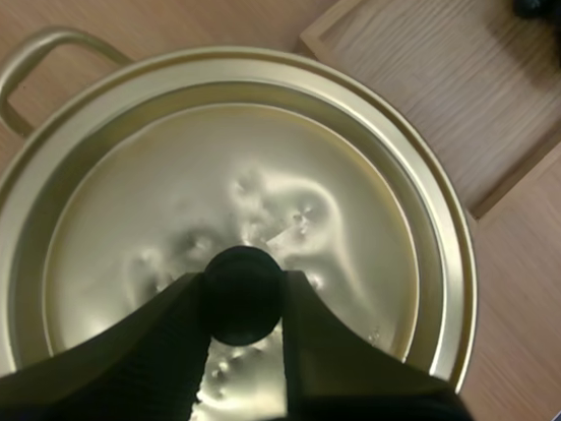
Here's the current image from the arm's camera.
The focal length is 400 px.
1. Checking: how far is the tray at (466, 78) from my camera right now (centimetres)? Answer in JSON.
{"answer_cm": 24.7}
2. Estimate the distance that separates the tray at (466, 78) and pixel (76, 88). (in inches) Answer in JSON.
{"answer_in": 9.5}
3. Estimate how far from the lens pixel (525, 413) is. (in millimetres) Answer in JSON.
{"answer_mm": 265}
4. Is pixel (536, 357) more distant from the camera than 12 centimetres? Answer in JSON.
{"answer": true}
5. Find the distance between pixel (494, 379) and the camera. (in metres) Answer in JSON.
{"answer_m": 0.262}
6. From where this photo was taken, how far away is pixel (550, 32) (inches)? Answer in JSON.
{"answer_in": 9.8}
